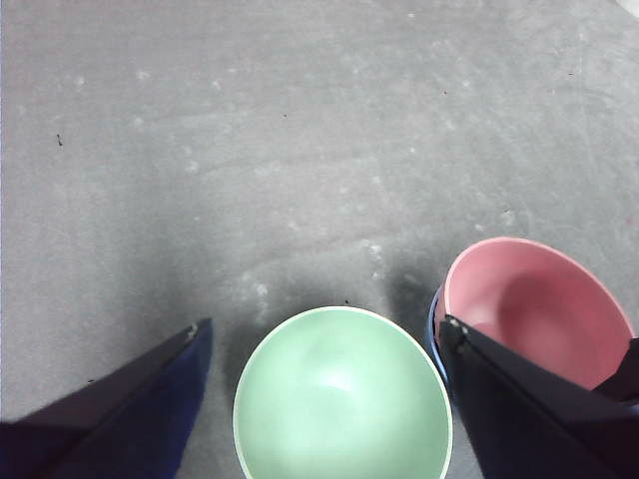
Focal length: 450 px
<question>From this vantage point, how far off is the red bowl located at (539, 298)? Reply in plain English.</question>
<answer>Around 0.396 metres.</answer>
<question>Give me the range from the camera to the green bowl located at (339, 399). Reply in plain English.</question>
<answer>Roughly 0.382 metres.</answer>
<question>Please determine how far apart the spot at pixel (407, 43) and the red bowl located at (539, 298) are. Reply in plain English.</question>
<answer>About 0.441 metres apart.</answer>
<question>Can you tell how far the spot at pixel (358, 109) is from the camera? Reply in plain English.</question>
<answer>Somewhere near 0.578 metres.</answer>
<question>depth of the spot at pixel (269, 211)
Reply in plain English.</question>
<answer>Somewhere near 0.472 metres.</answer>
<question>Okay, the spot at pixel (242, 292) versus the spot at pixel (407, 43): which one's closer to the camera? Reply in plain English.</question>
<answer>The nearer one is the spot at pixel (242, 292).</answer>
<question>From the camera, how far is the spot at pixel (457, 160)? Reply in plain English.</question>
<answer>Around 0.562 metres.</answer>
